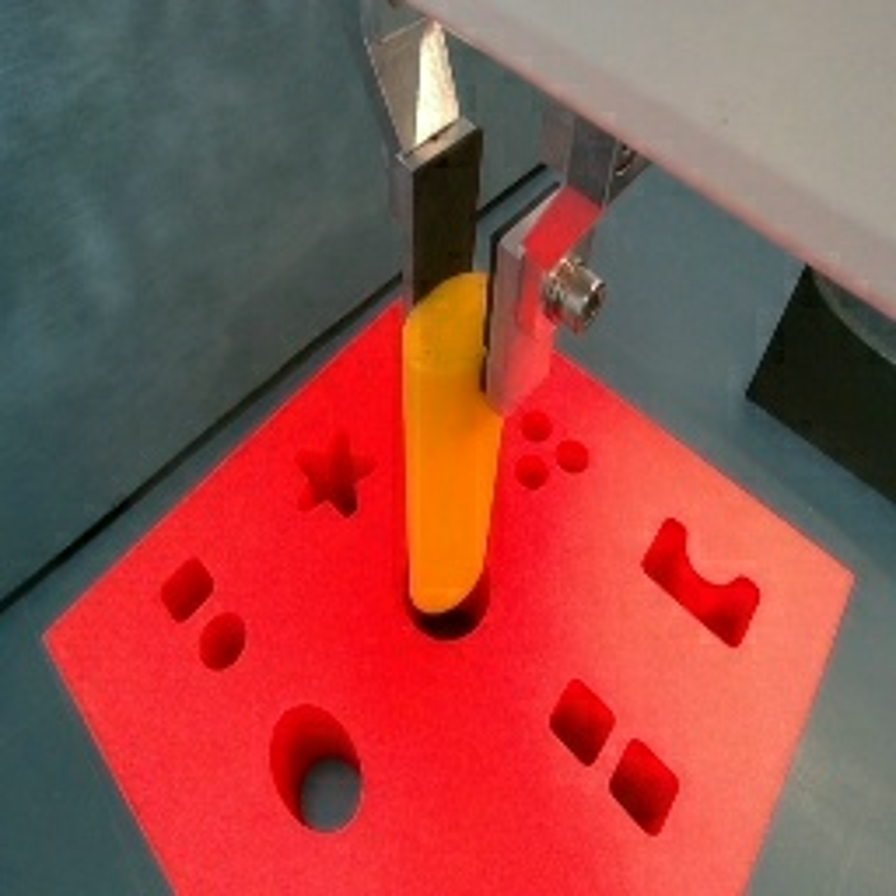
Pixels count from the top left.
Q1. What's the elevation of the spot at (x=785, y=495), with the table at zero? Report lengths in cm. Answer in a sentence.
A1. Its height is 0.0 cm.

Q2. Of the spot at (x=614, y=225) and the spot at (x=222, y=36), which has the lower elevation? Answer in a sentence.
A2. It's the spot at (x=614, y=225).

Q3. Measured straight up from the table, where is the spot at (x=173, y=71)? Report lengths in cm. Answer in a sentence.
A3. It's 10.8 cm up.

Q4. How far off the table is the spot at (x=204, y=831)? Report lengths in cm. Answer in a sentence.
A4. Its height is 4.9 cm.

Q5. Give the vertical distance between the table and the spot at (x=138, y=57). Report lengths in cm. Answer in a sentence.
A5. It's 11.6 cm up.

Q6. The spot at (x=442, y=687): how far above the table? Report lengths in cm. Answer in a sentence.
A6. It's 5.0 cm up.

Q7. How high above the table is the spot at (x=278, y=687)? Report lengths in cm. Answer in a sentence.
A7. It's 4.9 cm up.

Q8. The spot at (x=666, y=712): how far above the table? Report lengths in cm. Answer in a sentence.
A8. It's 5.0 cm up.

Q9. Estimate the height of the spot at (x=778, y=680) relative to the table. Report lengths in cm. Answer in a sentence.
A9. It's 5.0 cm up.

